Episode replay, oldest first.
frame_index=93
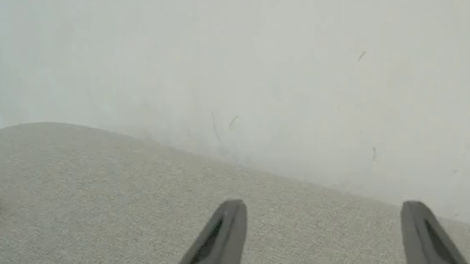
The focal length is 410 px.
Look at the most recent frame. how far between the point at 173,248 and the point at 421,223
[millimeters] 285 millimeters
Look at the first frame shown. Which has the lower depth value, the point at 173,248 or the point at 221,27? the point at 173,248
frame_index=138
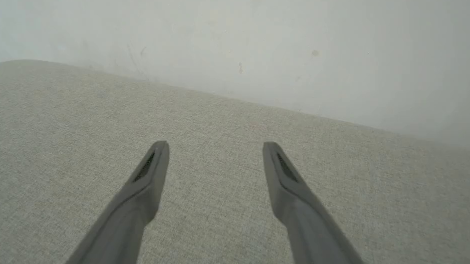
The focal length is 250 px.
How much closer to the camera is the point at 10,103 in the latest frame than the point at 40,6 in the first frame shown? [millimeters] 500 millimeters
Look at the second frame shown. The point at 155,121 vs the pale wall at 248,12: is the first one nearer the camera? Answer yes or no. yes
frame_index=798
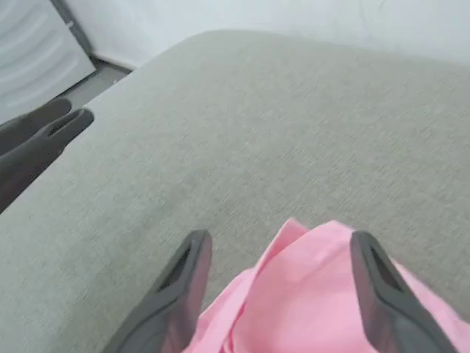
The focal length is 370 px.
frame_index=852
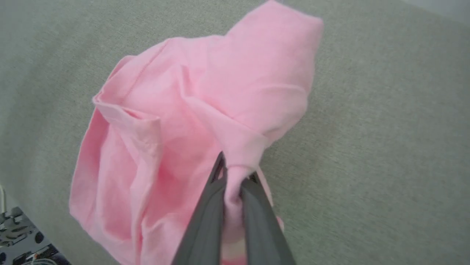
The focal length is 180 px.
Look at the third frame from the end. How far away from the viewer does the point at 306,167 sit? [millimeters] 246 millimeters
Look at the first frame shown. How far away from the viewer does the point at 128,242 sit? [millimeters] 358 millimeters
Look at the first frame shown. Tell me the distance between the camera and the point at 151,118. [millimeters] 763 millimeters
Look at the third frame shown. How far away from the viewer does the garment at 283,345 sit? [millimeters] 195 millimeters
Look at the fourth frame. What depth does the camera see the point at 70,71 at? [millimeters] 207 millimeters
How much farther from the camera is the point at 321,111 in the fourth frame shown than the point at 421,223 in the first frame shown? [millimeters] 88 millimeters
